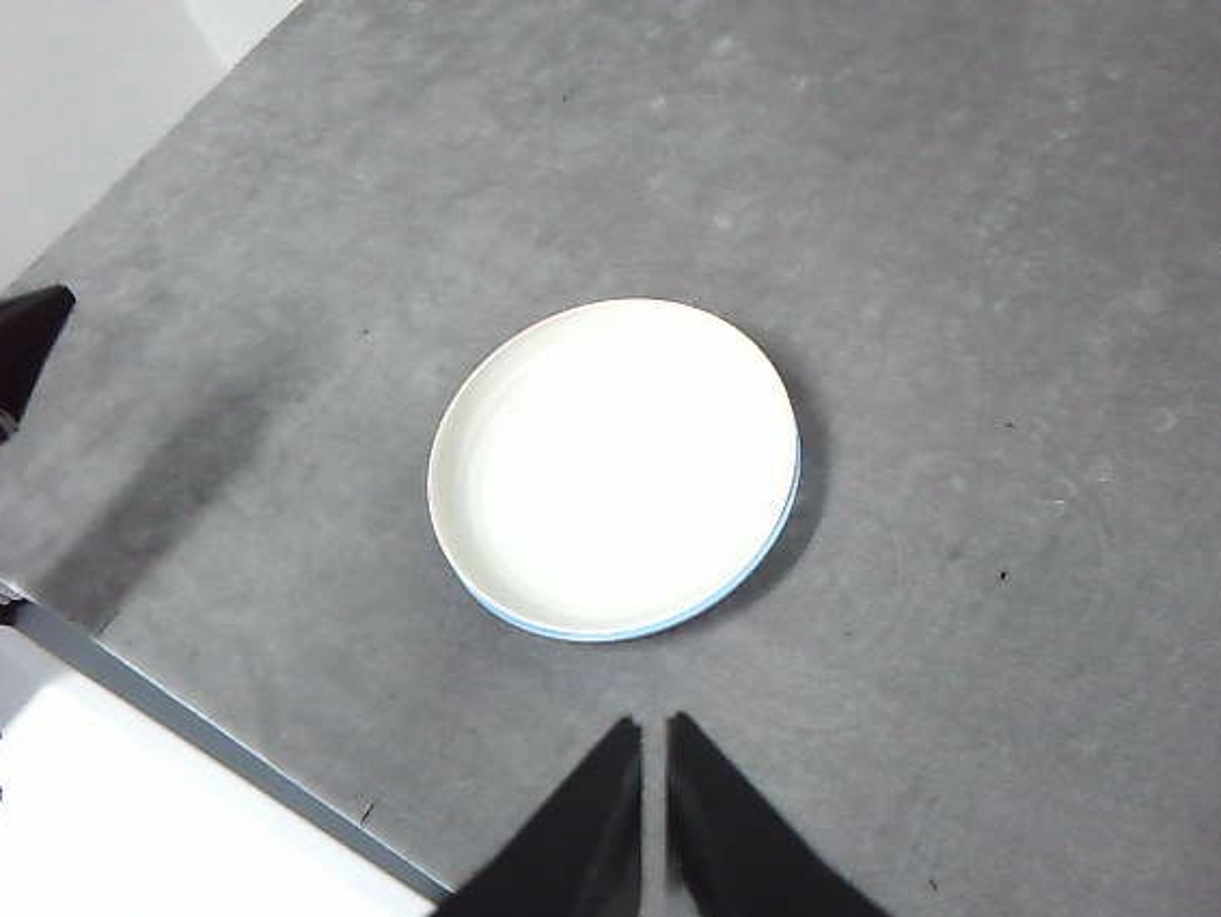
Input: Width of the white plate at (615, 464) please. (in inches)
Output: About 8.0 inches.
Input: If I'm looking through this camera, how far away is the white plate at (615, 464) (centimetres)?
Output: The white plate at (615, 464) sits about 53.8 centimetres away.
